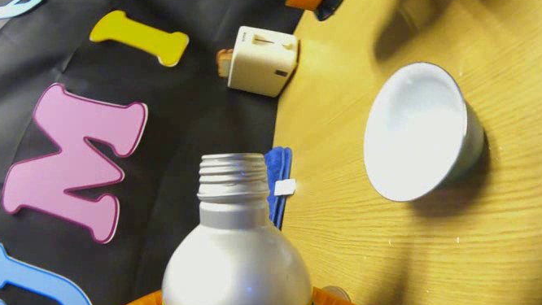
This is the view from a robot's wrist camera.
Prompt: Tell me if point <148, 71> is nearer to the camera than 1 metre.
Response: Yes

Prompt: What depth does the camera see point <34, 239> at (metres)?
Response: 0.351

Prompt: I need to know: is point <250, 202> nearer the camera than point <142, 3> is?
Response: Yes

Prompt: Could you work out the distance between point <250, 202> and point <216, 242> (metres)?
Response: 0.019

